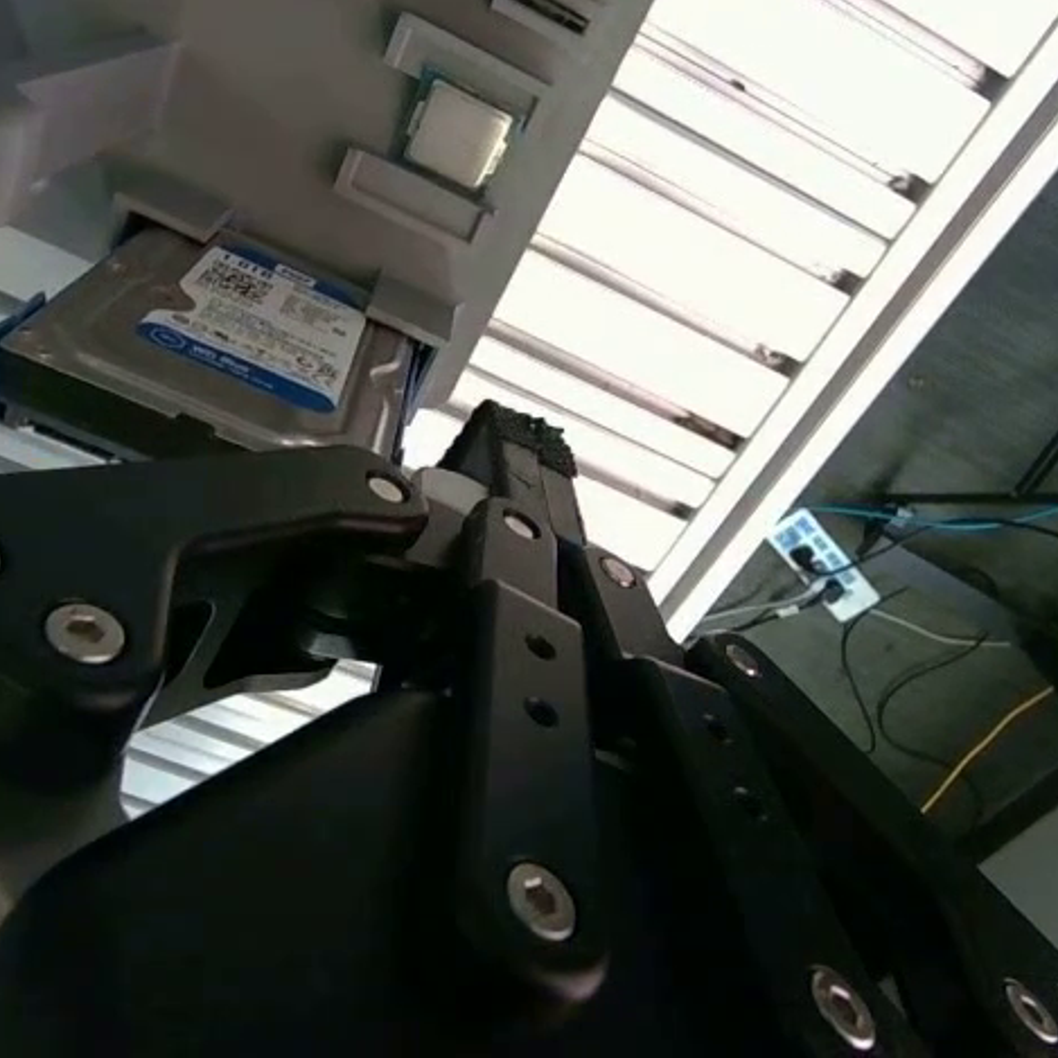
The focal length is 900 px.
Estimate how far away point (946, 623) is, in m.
1.449
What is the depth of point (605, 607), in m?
0.117
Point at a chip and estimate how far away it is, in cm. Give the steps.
Location: (463, 129)
Edges: (414, 115), (499, 157)
Apparent size = √((499 - 414)² + (157 - 115)²) = 95 px
Physical size ≈ 3.3 cm
Depth = focal length × physical size / apparent size = 900 × 3.3 / 95 = 31.3 cm
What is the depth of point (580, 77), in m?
0.310
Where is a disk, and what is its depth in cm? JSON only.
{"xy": [222, 337], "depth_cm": 26.5}
